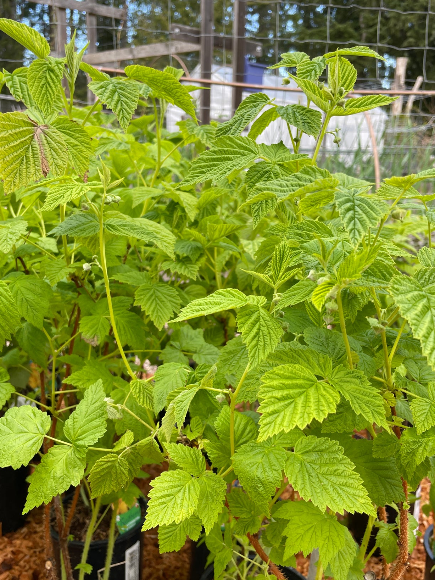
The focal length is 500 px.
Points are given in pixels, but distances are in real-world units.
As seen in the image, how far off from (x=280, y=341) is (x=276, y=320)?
0.07 metres

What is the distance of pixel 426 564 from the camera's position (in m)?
1.45

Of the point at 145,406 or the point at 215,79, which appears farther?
the point at 215,79

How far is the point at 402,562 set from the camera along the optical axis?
0.83 m

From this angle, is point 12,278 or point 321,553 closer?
point 321,553

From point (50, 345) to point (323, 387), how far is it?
0.66m

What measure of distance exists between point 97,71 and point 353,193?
647 millimetres

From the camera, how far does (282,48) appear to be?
231 inches

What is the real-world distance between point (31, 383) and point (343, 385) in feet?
4.86

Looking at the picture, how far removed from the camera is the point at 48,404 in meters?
1.66

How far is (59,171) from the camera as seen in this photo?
792 mm

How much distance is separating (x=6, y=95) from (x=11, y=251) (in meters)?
3.73

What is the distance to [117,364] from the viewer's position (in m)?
1.15

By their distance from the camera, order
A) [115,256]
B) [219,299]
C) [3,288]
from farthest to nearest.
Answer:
[115,256]
[3,288]
[219,299]

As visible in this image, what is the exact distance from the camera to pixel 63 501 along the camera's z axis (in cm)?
156

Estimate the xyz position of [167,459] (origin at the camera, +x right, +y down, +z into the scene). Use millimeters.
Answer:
(-79, 266, 786)

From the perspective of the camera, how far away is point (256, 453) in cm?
66

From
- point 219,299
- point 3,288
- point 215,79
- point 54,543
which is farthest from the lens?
point 215,79

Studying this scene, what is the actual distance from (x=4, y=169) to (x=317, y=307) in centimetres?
53

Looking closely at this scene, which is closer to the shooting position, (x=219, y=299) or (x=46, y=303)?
(x=219, y=299)

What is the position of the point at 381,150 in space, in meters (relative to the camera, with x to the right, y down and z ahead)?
(1.23, -1.04, 3.78)

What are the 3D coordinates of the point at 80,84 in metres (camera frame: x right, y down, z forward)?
(-1.48, -2.21, 5.44)

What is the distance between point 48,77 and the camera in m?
0.83
